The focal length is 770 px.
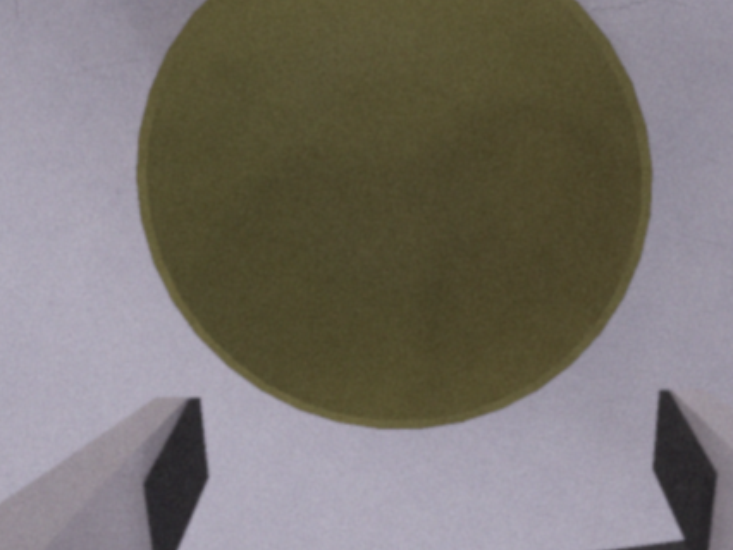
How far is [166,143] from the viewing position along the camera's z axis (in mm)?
225

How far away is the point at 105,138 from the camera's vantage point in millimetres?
270

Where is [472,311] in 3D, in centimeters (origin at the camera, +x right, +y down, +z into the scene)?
(3.5, 1.2, 25.6)

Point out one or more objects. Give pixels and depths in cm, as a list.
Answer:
- bowl (394,176): 25.7 cm

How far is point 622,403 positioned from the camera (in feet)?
0.908

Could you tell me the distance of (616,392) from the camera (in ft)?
0.904

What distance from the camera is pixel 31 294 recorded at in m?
0.292

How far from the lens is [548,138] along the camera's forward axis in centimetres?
23.8

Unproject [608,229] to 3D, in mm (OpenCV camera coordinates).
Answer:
(72, -13, 222)

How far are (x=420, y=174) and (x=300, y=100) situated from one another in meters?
0.046

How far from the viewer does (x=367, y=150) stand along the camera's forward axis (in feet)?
0.838

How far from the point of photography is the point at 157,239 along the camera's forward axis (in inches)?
8.95
